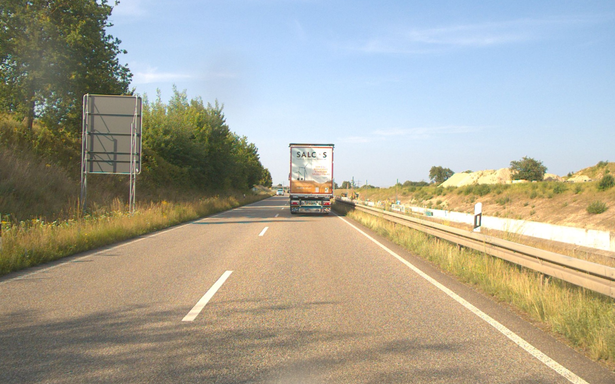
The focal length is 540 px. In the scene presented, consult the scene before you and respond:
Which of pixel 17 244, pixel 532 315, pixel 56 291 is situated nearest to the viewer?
pixel 532 315

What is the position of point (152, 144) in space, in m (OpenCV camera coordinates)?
(-13.16, -3.87, 46.40)

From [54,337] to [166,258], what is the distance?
6422 millimetres

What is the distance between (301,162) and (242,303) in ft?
77.6

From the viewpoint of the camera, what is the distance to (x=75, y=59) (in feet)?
93.0

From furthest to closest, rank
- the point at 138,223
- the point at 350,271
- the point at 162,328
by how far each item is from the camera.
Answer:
the point at 138,223 → the point at 350,271 → the point at 162,328

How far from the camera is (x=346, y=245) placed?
1520 centimetres

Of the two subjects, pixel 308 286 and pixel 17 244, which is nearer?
pixel 308 286

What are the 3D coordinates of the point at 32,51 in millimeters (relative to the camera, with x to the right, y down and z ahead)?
(-13668, -6644, 27122)

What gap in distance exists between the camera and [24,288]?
8558 millimetres

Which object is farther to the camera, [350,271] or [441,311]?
[350,271]

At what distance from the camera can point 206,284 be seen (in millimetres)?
8773

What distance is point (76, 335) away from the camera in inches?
227

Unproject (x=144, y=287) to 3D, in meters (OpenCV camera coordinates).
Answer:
(-2.57, 1.44, 8.62)

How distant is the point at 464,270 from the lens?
9619 millimetres

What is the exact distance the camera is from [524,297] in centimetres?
704

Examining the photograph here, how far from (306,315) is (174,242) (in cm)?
1007

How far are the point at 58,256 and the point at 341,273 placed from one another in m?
6.34

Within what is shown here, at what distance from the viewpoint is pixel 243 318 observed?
6447 mm

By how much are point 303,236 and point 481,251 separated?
907cm

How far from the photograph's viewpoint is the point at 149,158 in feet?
132

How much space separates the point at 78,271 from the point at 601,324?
877cm

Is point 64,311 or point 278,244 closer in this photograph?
point 64,311
